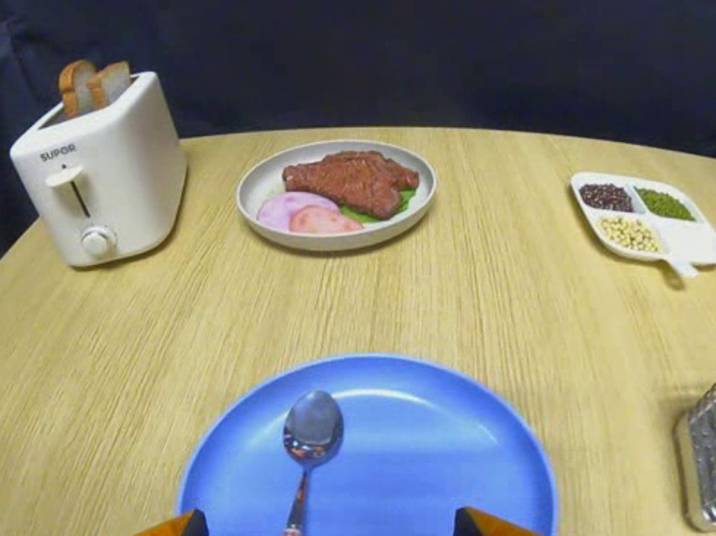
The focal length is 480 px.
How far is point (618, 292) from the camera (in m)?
0.35
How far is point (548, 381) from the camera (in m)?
0.30
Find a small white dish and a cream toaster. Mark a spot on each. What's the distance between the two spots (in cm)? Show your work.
Small white dish: at (258, 188), depth ≈ 48.9 cm
Cream toaster: at (103, 169), depth ≈ 35.8 cm
Gap in the image plane ≈ 11.9 cm
Depth gap = 48.9 − 35.8 = 13.1 cm
Straight-line distance = √(gap in the image plane² + depth gap²) = √(11.9² + 13.1²) = 17.7 cm
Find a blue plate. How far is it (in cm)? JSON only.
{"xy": [441, 451], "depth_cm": 26.5}
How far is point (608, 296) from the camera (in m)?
0.35
